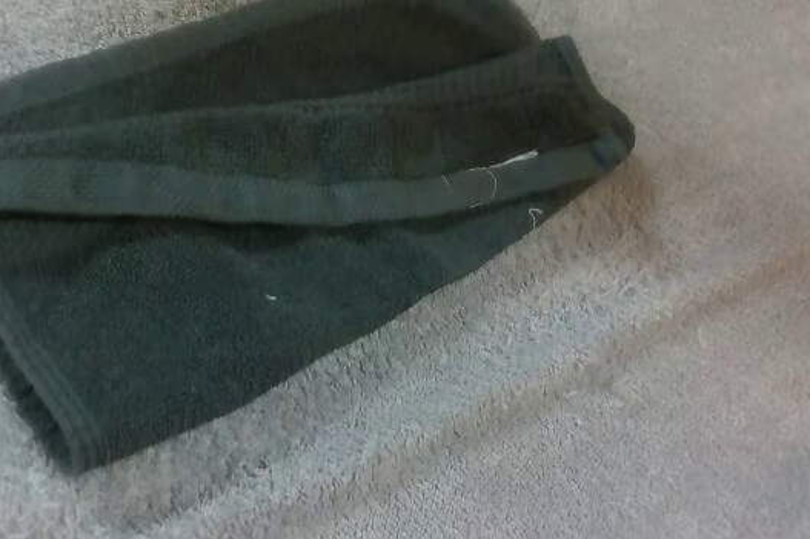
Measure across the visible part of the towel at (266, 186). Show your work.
Actual span ≈ 12.6 cm
Edges: (198, 23), (335, 347)
Span in the image = √((335 - 198)² + (347 - 23)²) = 352 px
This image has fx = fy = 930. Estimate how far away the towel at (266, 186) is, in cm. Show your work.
Depth = focal length × actual span / span in the image = 930 × 12.6 / 352 = 33.3 cm
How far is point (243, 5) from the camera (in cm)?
34.8
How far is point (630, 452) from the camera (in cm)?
37.2
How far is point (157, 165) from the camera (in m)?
0.311
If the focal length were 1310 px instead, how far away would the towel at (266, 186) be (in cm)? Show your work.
Depth = focal length × actual span / span in the image = 1310 × 12.6 / 352 = 46.9 cm
